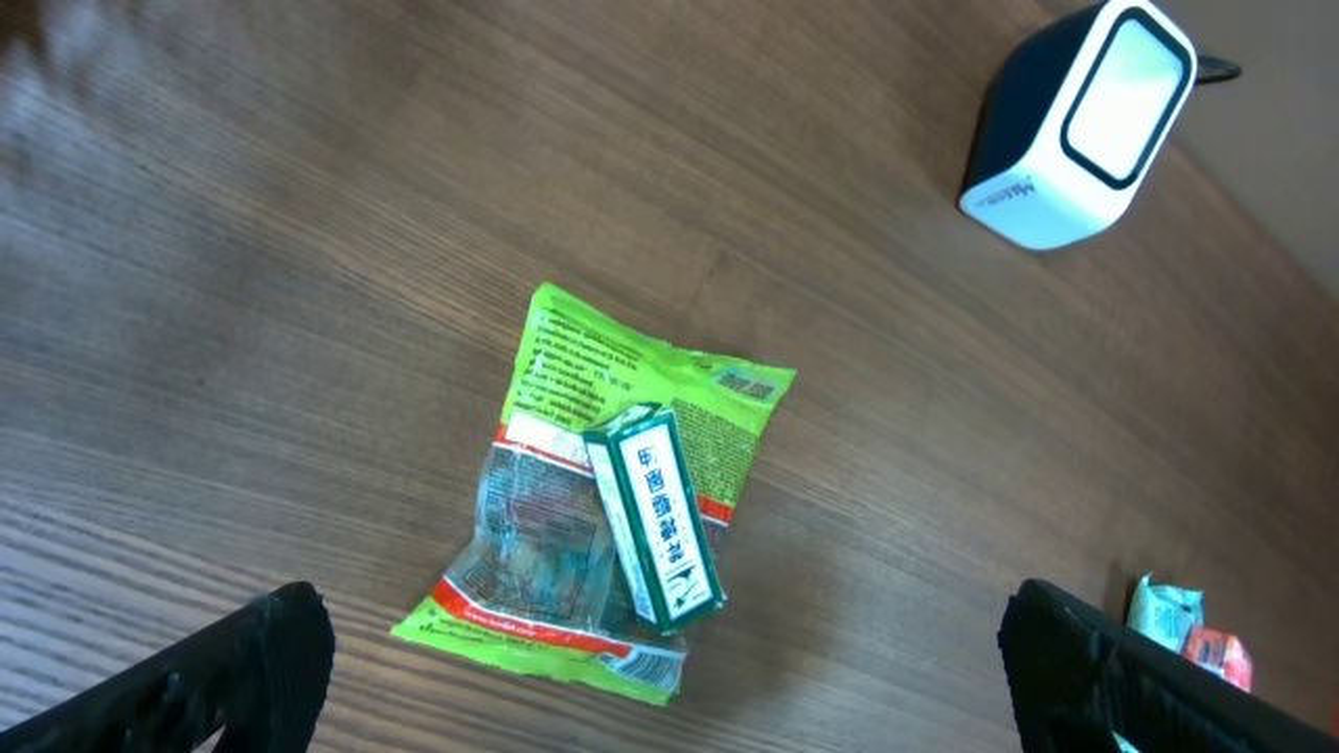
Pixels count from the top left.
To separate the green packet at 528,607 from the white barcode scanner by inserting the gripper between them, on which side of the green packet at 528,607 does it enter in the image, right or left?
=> right
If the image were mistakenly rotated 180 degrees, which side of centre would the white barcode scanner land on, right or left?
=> left
